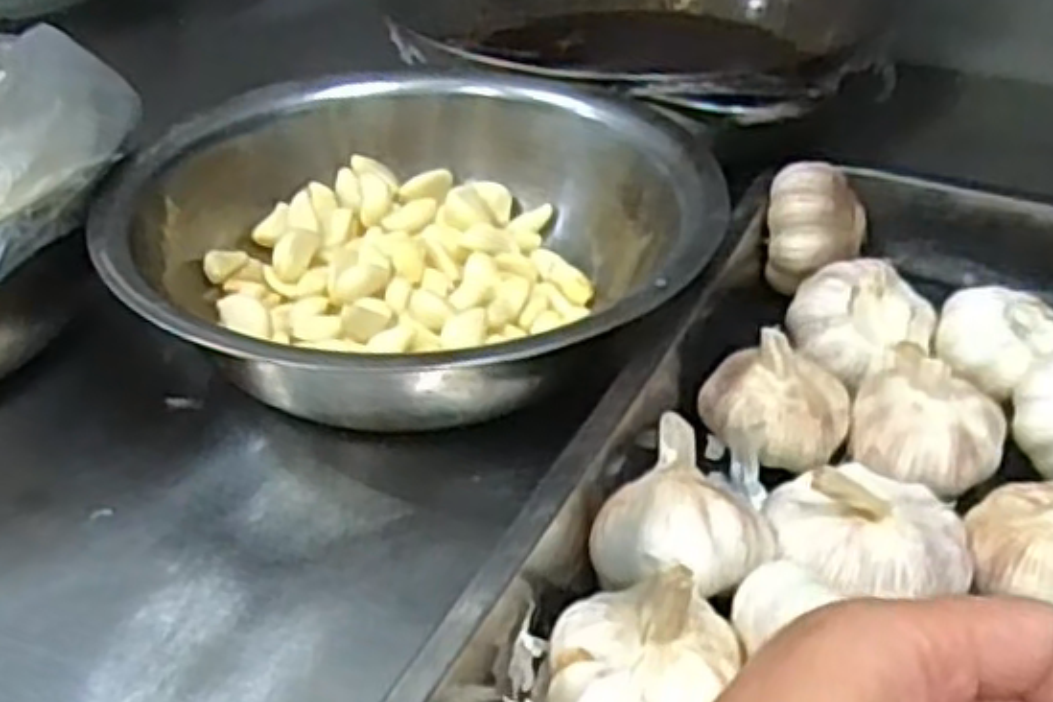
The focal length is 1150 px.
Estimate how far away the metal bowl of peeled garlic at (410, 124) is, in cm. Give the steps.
Opposite edges: (88, 240), (724, 240)
True size ≈ 30.0 cm
Apparent size = 724 - 88 = 636 px
Distance from the camera = focal length × true size / apparent size = 1150 × 30.0 / 636 = 54.2 cm
